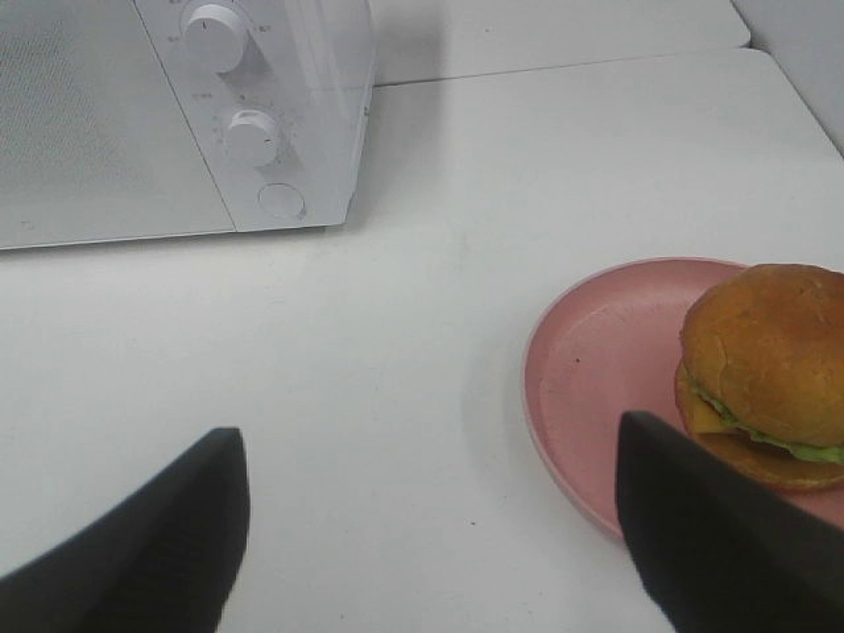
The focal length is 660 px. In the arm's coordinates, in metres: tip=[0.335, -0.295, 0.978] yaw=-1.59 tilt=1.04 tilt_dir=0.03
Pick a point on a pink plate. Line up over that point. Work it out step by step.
Pink plate: at (594, 363)
Spot straight below the gripper: below the picture
Error right in the picture ≈ 0.099 m
Error up in the picture ≈ 0.176 m
Picture right, in the arm's axes = (cos(yaw), sin(yaw)) = (cos(-1.59), sin(-1.59)) = (-0.019, -1.000)
Picture up, in the arm's axes = (-sin(yaw), cos(yaw)) = (1.000, -0.019)
Move = error right · picture right + error up · picture up = 0.099 · (-0.019, -1.000) + 0.176 · (1.000, -0.019) = (0.174, -0.102) m
Goal = tip + move = (0.335, -0.295) + (0.174, -0.102) = (0.509, -0.397) m
Length of the move = √(0.174² + (-0.102)²) = 0.202 m
Lined up before moving (within 0.02 m)? 0.202 ≥ 0.02, so no
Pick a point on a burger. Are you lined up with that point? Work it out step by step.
Burger: at (772, 371)
Spot straight below the gripper: below the picture
Error right in the picture ≈ 0.157 m
Error up in the picture ≈ 0.113 m
Picture right, in the arm's axes = (cos(yaw), sin(yaw)) = (cos(-1.59), sin(-1.59)) = (-0.019, -1.000)
Picture up, in the arm's axes = (-sin(yaw), cos(yaw)) = (1.000, -0.019)
Move = error right · picture right + error up · picture up = 0.157 · (-0.019, -1.000) + 0.113 · (1.000, -0.019) = (0.110, -0.159) m
Goal = tip + move = (0.335, -0.295) + (0.110, -0.159) = (0.445, -0.454) m
Length of the move = √(0.110² + (-0.159)²) = 0.193 m
Lined up (within 0.02 m)? 0.193 ≥ 0.02, so no
